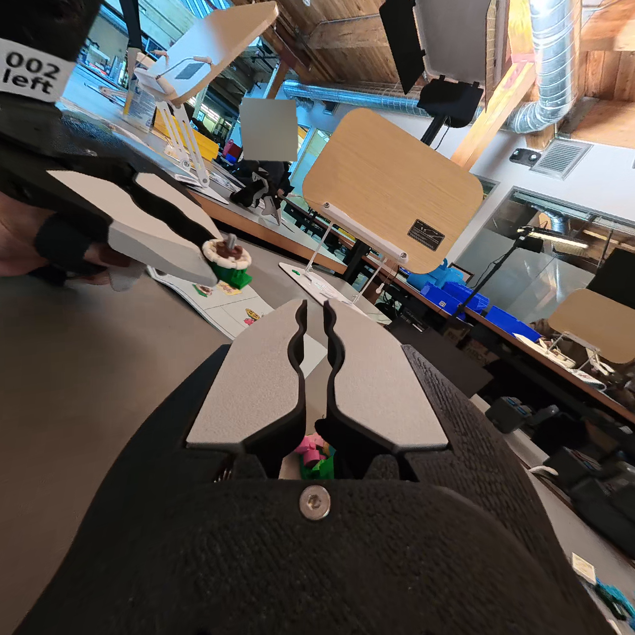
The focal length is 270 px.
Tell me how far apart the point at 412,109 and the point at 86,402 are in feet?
15.78

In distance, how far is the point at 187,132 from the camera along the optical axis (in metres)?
0.52

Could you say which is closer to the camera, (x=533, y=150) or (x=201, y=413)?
(x=201, y=413)

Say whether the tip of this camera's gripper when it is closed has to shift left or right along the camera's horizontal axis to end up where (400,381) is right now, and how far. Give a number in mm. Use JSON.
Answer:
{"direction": "right", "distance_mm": 25}

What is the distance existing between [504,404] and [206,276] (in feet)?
1.82

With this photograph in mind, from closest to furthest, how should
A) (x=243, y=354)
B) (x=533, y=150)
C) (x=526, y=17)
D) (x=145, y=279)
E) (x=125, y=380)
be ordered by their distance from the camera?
(x=243, y=354) → (x=125, y=380) → (x=145, y=279) → (x=526, y=17) → (x=533, y=150)

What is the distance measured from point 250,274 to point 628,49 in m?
3.54

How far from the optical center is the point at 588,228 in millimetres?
3159

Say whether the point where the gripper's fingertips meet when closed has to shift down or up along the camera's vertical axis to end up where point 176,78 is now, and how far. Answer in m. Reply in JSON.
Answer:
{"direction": "up", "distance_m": 0.415}

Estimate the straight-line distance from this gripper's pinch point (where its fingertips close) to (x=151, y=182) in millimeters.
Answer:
141

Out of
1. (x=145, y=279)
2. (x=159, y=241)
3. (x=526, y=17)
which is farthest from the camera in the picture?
(x=526, y=17)

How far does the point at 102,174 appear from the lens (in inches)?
6.52

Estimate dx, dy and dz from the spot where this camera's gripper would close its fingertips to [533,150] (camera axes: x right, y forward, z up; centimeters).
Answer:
(271.7, 319.9, 209.0)

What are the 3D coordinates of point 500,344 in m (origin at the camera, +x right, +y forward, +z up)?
(1.088, 1.580, -0.162)

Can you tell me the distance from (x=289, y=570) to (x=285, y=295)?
17.36 inches

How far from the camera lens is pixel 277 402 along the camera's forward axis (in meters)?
0.07

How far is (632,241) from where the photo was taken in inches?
113.03

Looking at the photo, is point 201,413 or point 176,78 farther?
point 176,78

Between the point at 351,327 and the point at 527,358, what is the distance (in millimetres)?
1827

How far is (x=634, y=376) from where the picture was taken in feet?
4.74

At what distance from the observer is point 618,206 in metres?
2.82

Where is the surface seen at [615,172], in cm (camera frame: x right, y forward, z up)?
(319.6, 285.9, 155.3)

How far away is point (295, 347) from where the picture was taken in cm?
9.6

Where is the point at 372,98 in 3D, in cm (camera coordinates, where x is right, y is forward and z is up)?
(86.2, 417.1, 343.1)

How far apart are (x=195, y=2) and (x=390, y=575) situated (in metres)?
7.53

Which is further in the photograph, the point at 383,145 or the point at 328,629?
the point at 383,145

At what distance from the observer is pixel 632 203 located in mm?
2759
